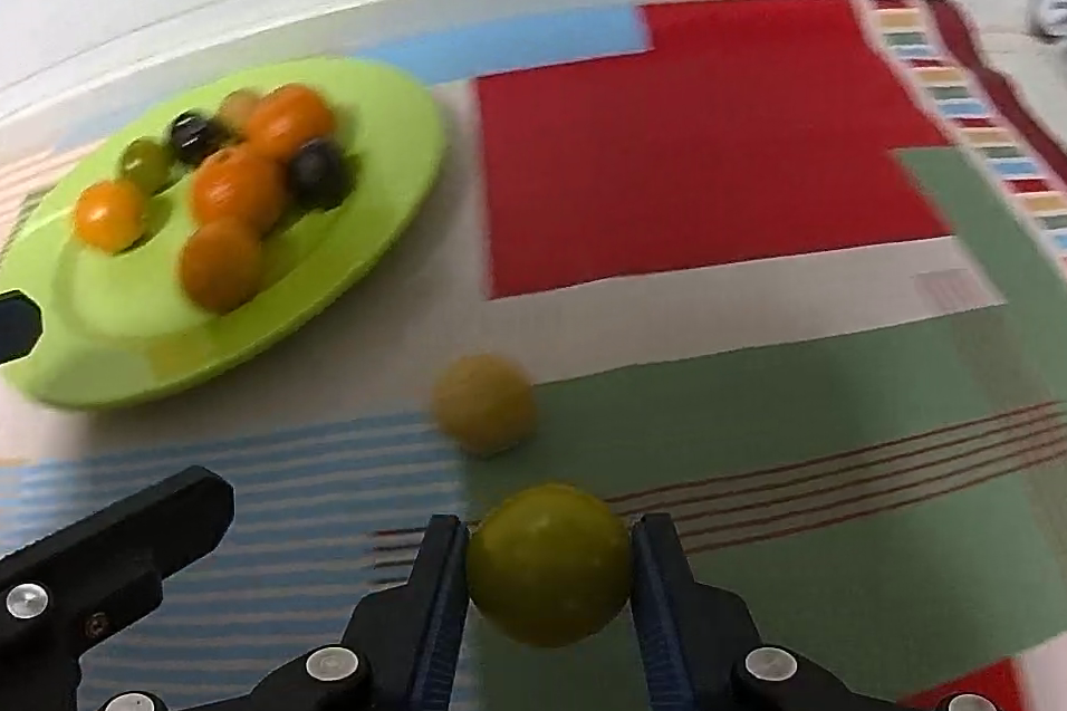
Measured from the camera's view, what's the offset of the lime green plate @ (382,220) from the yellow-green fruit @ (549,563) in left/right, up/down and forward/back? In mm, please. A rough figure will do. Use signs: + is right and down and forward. -57, -78, 122
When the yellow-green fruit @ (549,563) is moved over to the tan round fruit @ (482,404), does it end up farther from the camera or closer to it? farther
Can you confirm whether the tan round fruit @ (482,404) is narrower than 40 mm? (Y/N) Y
